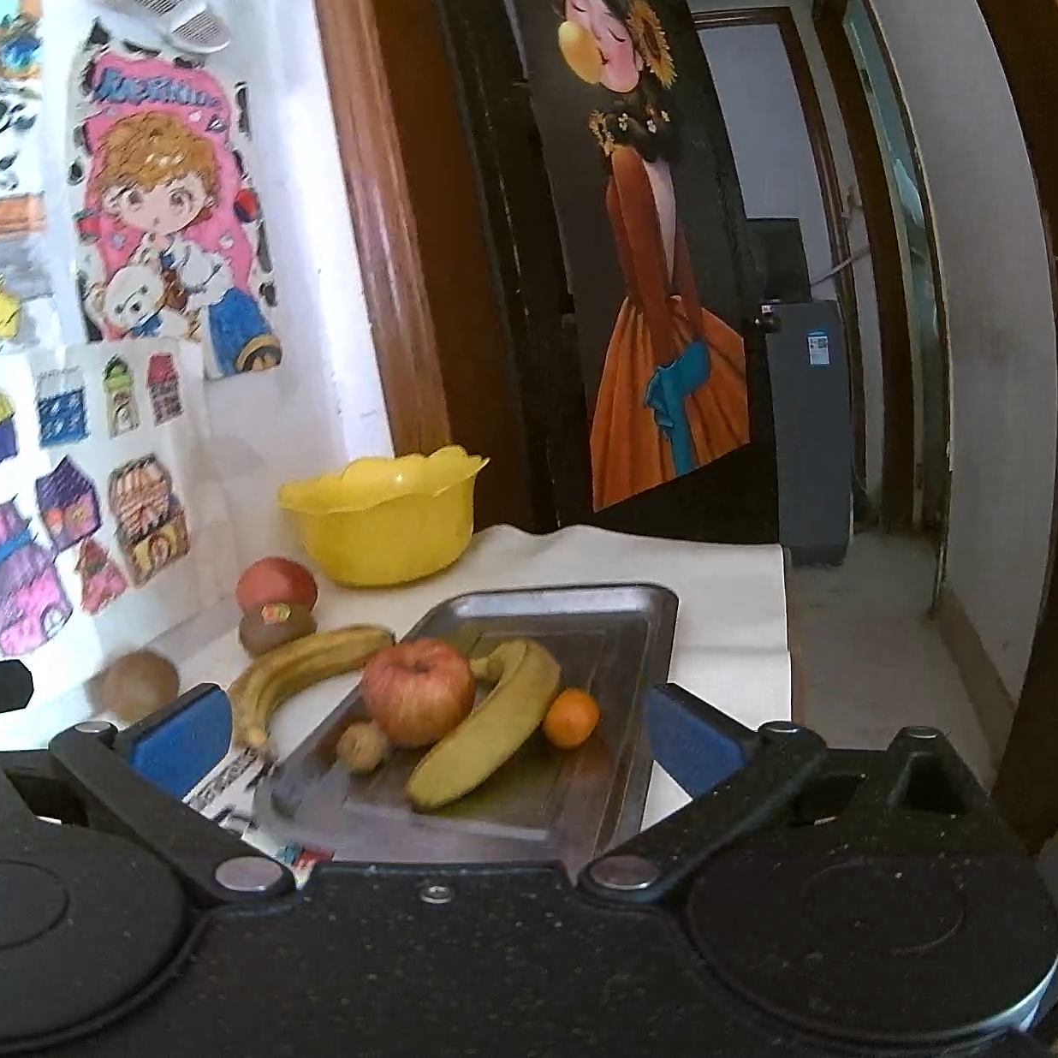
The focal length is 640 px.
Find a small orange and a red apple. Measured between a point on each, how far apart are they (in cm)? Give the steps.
Small orange: pixel (570, 720), depth ≈ 33.7 cm
Red apple: pixel (419, 685), depth ≈ 35.8 cm
Difference in the image plane ≈ 8.5 cm
Depth difference = 35.8 - 33.7 = 2.1 cm
Distance = sqrt(difference in the image plane^2 + depth difference^2) = sqrt(8.5^2 + 2.1^2) = 8.8 cm
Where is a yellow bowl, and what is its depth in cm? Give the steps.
Location: (385, 522)
Opposite edges: (301, 532), (473, 509)
Size in pixels = sqrt((473 - 301)^2 + (532 - 509)^2) = 174 px
Real size ≈ 16.8 cm
Distance = focal length * real size / size in pixels = 640 * 16.8 / 174 = 61.8 cm
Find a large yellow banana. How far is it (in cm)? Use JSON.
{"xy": [523, 673], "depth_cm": 35.9}
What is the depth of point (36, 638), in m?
0.416
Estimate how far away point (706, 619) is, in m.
0.462
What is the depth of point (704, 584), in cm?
51.7
